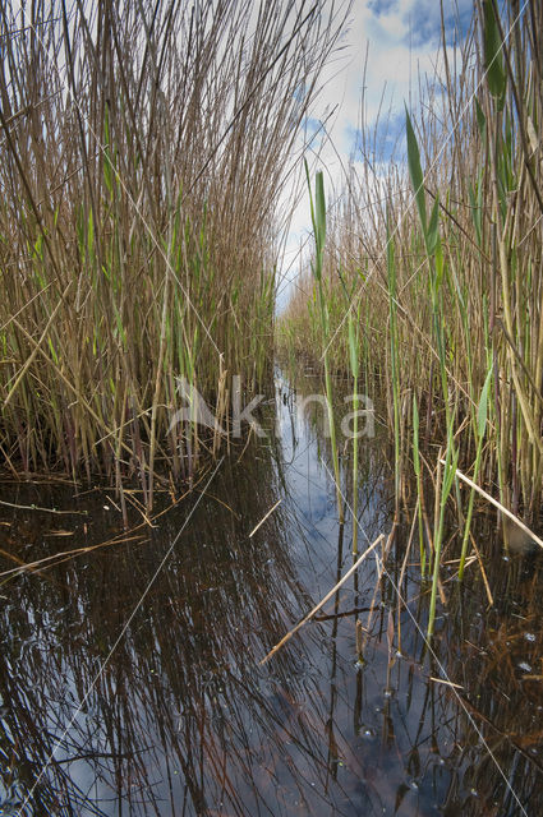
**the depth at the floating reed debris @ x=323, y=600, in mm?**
992

